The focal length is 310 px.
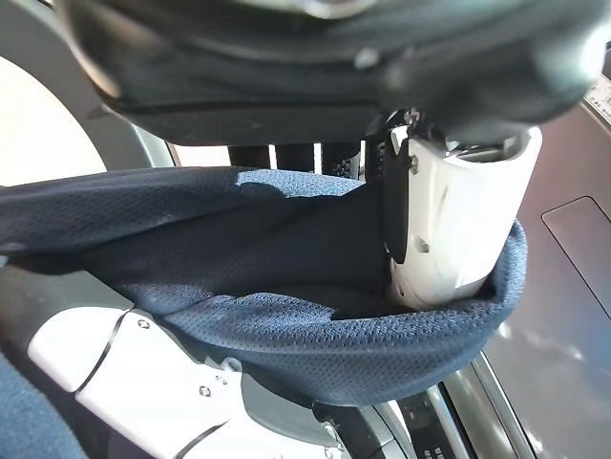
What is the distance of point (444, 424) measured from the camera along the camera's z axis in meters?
0.233

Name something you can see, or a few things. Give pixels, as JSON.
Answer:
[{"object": "cloth", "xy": [315, 278]}]
